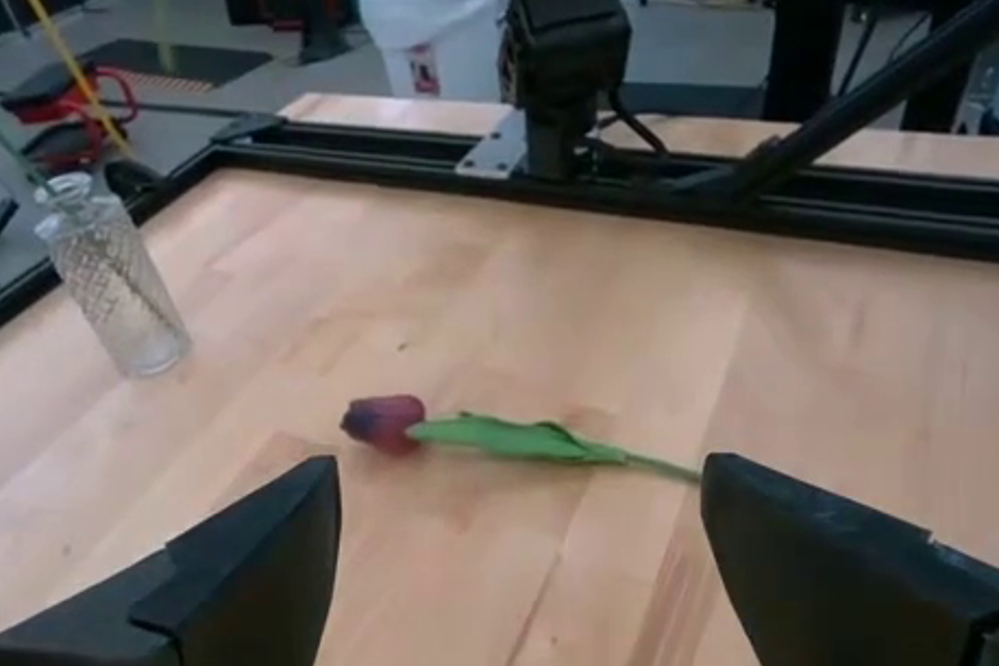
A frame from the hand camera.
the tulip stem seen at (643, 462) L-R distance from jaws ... 9.0 centimeters to the right.
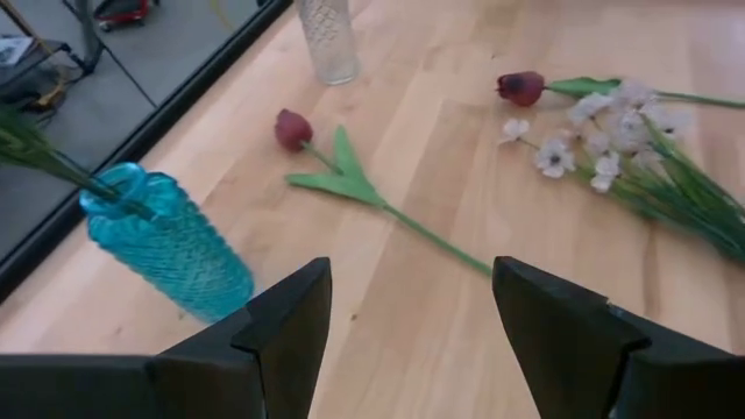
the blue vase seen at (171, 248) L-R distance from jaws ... 13.0 centimeters to the left.
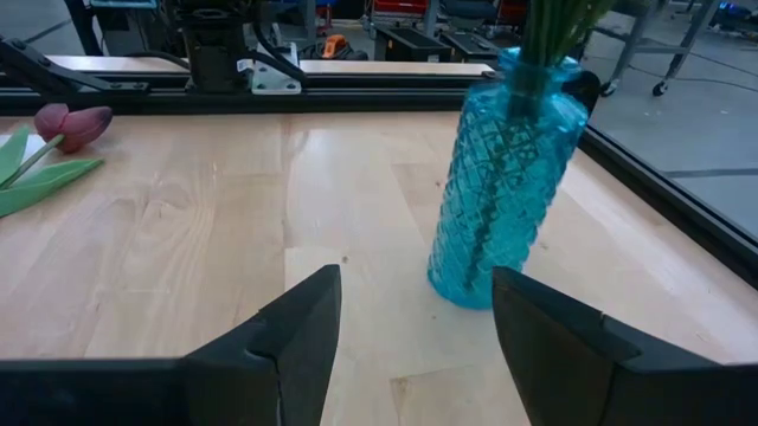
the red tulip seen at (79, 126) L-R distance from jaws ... 24.9 centimeters to the left.
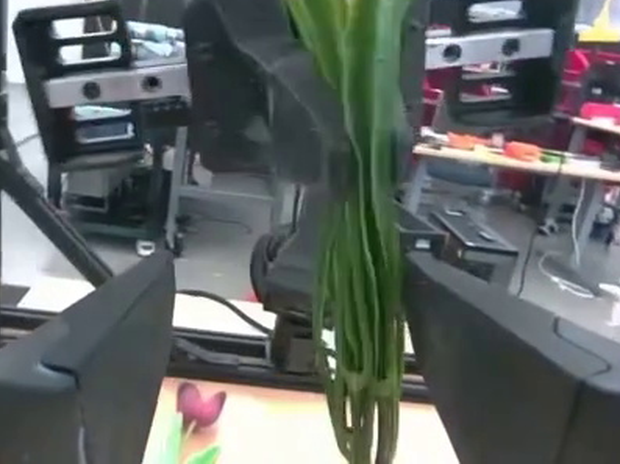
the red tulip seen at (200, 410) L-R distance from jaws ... 5.0 centimeters to the left.
